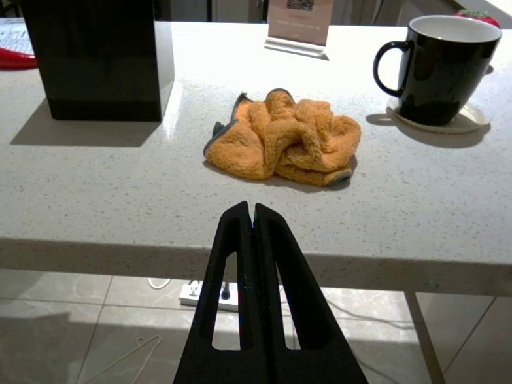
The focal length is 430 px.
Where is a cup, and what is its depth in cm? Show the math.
Pixel: (440, 62)
Endpoints: (395, 40), (476, 88)
Size in the image = √((476 - 395)² + (88 - 40)²) = 94 px
Real size ≈ 10.3 cm
Depth = focal length · real size / size in the image = 430 · 10.3 / 94 = 47.1 cm
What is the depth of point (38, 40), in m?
0.441
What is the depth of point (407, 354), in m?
1.265
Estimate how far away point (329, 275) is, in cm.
35.6
